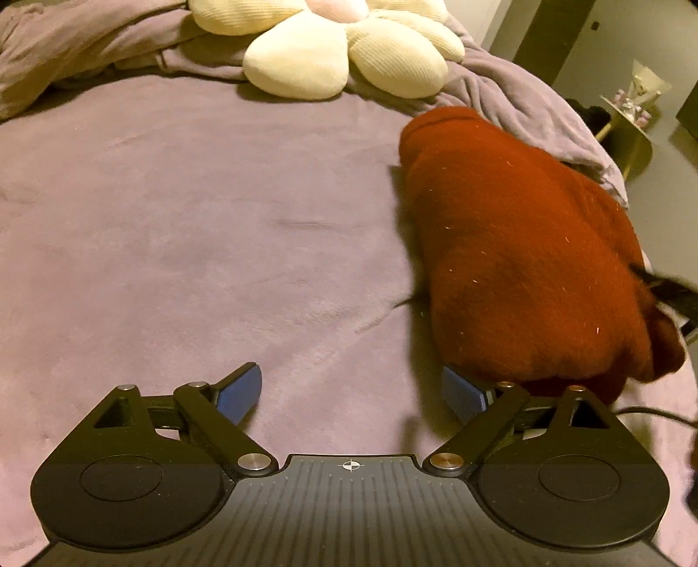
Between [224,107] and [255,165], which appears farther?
[224,107]

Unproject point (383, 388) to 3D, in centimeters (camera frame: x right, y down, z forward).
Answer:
(2.1, 6.2, 19.4)

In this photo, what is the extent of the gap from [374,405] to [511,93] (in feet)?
1.843

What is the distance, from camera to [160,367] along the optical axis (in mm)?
167

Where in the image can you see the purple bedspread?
[175,218]

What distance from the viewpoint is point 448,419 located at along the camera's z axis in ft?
0.620

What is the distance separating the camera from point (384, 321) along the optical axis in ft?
0.743

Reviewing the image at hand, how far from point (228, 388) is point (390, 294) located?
156 mm

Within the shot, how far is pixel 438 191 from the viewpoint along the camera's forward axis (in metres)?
0.221

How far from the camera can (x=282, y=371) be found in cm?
18.6

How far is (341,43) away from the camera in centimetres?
41.8

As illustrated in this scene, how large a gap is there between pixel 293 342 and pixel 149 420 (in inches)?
5.27

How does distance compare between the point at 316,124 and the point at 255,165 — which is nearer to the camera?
the point at 255,165

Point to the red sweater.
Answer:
(515, 262)

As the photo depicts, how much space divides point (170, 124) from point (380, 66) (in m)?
0.320

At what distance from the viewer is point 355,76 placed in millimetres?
455

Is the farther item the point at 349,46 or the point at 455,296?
the point at 349,46

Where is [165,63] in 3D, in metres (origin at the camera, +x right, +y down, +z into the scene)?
(-0.313, -0.382, 0.391)

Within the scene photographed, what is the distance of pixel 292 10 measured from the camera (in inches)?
15.39
